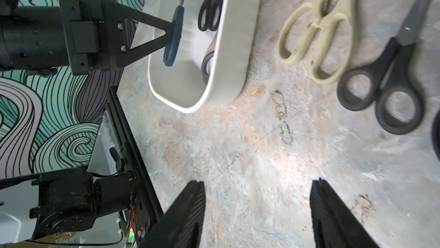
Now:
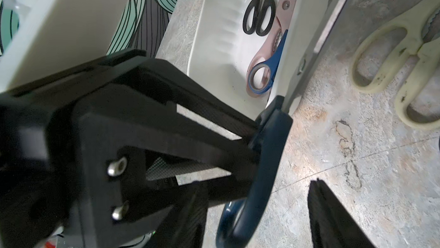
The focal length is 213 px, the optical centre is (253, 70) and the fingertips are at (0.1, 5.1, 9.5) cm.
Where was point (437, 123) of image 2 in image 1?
[334, 76]
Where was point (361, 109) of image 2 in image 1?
[289, 78]
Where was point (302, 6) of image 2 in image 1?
out of view
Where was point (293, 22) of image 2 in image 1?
[224, 11]
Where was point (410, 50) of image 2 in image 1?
[314, 24]
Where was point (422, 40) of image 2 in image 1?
[321, 15]
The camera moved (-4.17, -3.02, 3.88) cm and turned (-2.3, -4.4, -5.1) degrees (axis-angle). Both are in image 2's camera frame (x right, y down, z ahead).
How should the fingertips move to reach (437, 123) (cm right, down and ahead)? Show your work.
In image 1: (334, 76)
Lens distortion: small
With the camera's turn undone = (334, 76) rotated by (2.3, 4.4, 5.1) degrees = (353, 76)
Shift in x = 353 - 437 = -84 px
Pixels from centre = 353 - 253 = 100 px
Depth = (focal length * move right - pixels from centre * move ahead) / shift = (213 * (-4.17) - 100 * 3.88) / (-84) = (-888.21 - 388) / (-84) = -1276.21 / (-84) = 15.2 cm
Right of the camera ~ 13.1 cm
Down from the camera ~ 3.5 cm
From the fingertips = (right, down, depth) - fingertips = (13.1, 3.5, 15.2) - (0.1, 5.1, 9.5) = (13.0, -1.6, 5.7) cm
Between the fingers? no
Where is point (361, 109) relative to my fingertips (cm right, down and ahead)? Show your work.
In image 1: (289, 78)
Lens distortion: small
With the camera's turn undone = (289, 78) rotated by (2.3, 4.4, 5.1) degrees = (306, 73)
Shift in x = 306 - 361 = -55 px
Pixels from centre = 306 - 253 = 53 px
Depth = (focal length * move right - pixels from centre * move ahead) / shift = (213 * (-4.17) - 53 * 3.88) / (-55) = (-888.21 - 205.64) / (-55) = -1093.85 / (-55) = 19.9 cm
Right of the camera ~ 10.2 cm
Down from the camera ~ 3.4 cm
From the fingertips = (right, down, depth) - fingertips = (10.2, 3.4, 19.9) - (0.1, 5.1, 9.5) = (10.1, -1.7, 10.4) cm
Between the fingers? no
